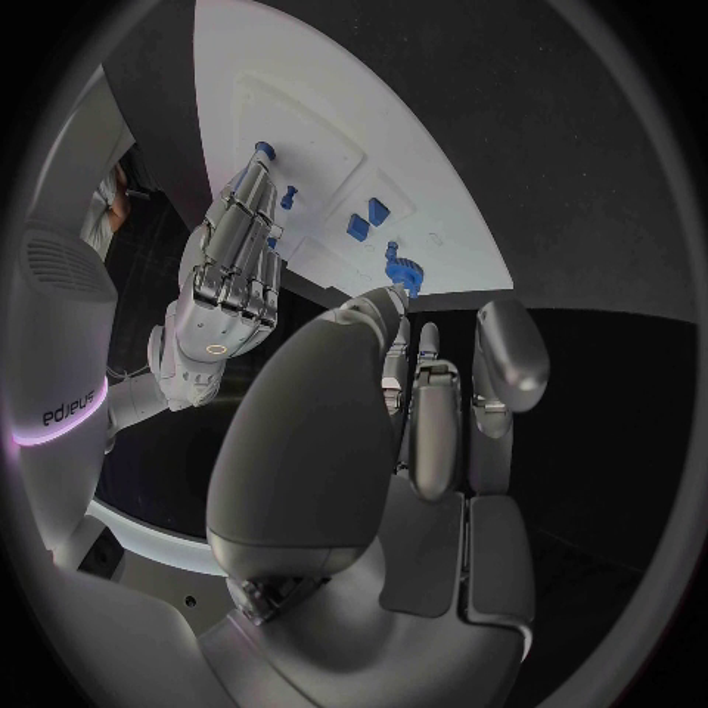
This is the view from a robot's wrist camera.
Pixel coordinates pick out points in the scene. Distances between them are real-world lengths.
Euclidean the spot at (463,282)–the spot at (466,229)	90 mm.
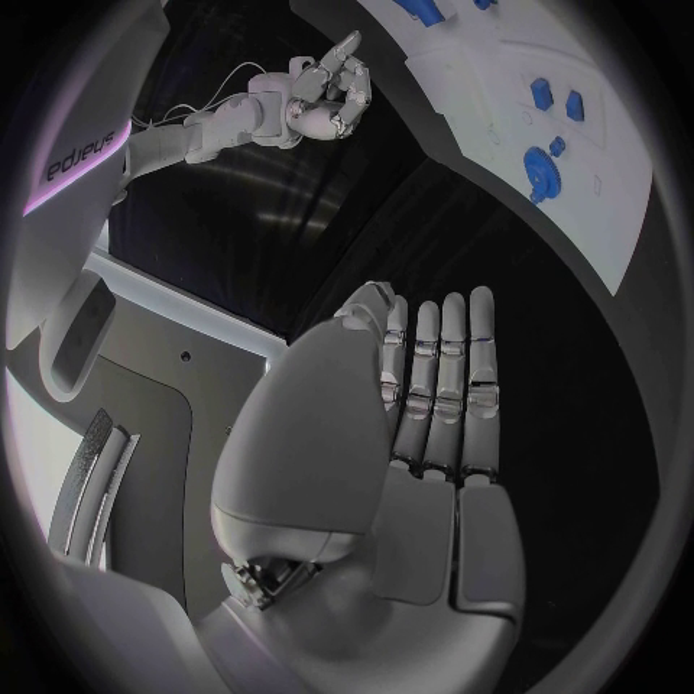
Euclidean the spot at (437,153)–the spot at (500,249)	280 mm.
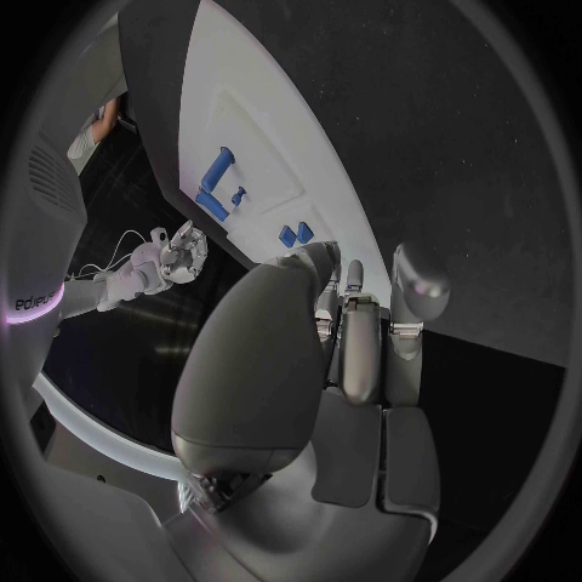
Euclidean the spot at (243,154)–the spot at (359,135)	110 mm.
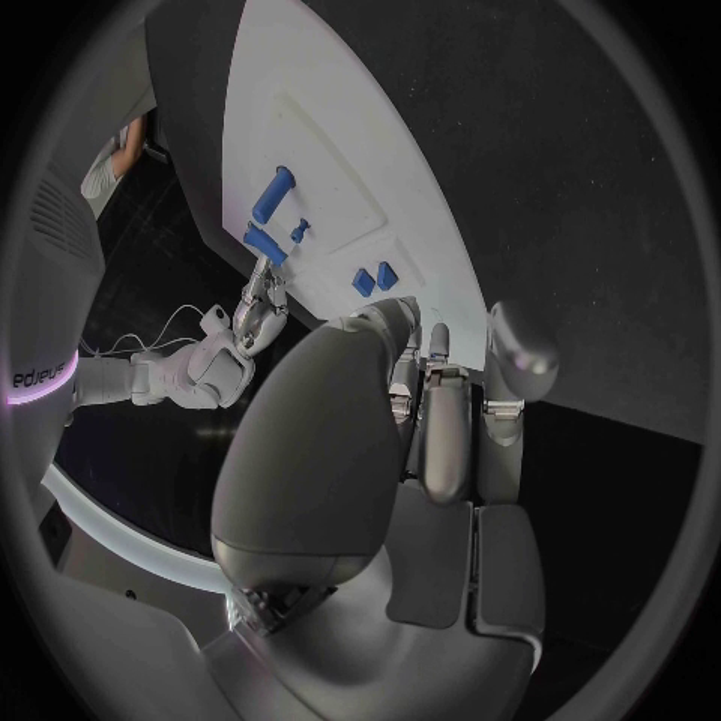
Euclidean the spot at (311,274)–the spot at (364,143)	186 mm.
